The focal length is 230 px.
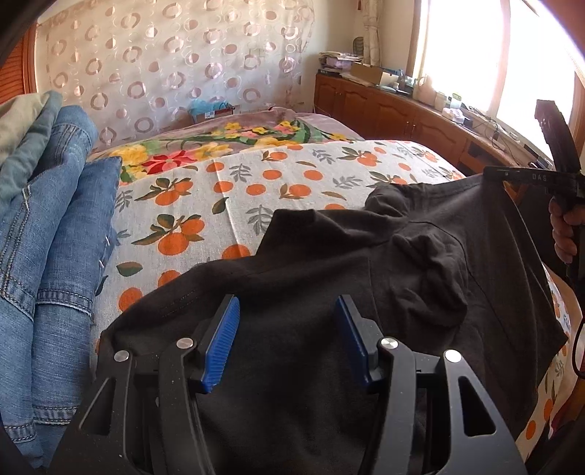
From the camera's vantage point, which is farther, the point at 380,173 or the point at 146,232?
the point at 380,173

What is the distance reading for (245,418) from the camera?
0.285 ft

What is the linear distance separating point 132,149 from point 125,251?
0.982m

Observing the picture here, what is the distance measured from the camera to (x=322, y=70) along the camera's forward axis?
5.308 ft

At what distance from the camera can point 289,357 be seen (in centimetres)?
11.1

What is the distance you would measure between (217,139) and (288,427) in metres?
1.055

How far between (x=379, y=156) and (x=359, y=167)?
2.41 inches

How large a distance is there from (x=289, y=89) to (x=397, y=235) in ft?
6.741

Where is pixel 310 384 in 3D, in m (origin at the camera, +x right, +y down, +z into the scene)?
(0.012, 0.072, 0.102)

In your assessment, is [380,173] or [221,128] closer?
[380,173]

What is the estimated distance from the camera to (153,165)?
76.1 cm

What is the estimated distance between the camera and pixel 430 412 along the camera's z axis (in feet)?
0.167

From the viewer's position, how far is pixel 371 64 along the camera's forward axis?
1.387 m

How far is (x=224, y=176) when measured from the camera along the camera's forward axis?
0.230 meters

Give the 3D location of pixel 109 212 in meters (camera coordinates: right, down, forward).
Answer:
(-0.144, -0.028, 0.140)

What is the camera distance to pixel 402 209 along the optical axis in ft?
0.604

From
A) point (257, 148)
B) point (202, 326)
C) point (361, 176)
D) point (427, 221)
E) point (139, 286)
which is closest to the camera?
point (202, 326)

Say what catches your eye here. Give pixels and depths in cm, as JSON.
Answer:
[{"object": "black pants", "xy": [365, 292], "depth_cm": 13.6}]
